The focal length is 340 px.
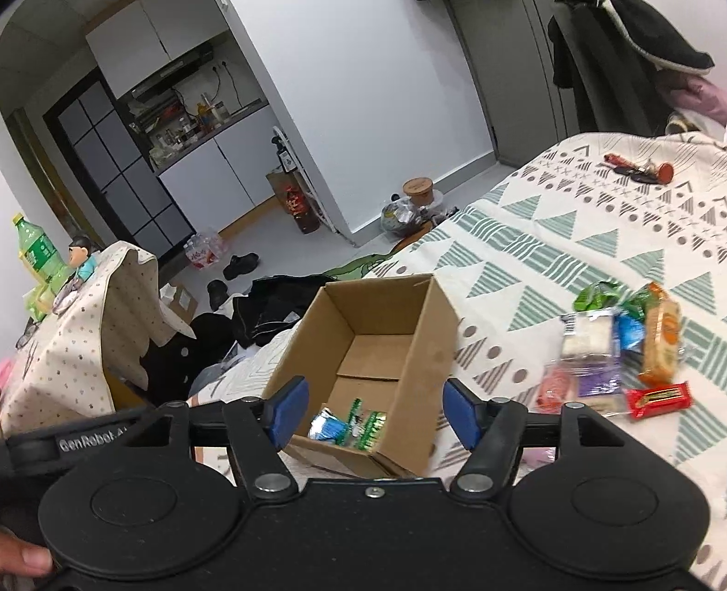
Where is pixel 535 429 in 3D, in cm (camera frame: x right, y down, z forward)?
(4.6, 3.6, 8.0)

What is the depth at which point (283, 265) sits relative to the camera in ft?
5.81

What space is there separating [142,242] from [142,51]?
169.6cm

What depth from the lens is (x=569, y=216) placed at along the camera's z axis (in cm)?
47.2

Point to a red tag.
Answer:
(665,173)

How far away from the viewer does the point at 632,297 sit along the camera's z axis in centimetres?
30.1

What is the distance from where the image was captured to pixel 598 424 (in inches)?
2.74

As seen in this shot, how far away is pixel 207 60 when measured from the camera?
83.57 inches

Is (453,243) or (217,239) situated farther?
(217,239)

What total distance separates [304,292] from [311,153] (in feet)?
1.95

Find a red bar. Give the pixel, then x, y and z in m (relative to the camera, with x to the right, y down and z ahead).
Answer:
(658, 401), at (0.266, 0.095, 0.214)

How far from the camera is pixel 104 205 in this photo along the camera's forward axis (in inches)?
92.41

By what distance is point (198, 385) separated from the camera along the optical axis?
1195 mm

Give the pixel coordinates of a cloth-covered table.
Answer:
[78, 347]

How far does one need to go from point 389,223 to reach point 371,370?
3.629ft

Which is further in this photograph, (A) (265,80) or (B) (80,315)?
(A) (265,80)

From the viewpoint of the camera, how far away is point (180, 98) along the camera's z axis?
7.315 ft

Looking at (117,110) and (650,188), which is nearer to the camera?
(650,188)

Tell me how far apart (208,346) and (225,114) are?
181.0 cm

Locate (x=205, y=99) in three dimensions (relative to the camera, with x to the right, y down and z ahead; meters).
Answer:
(-1.339, -1.641, 2.334)
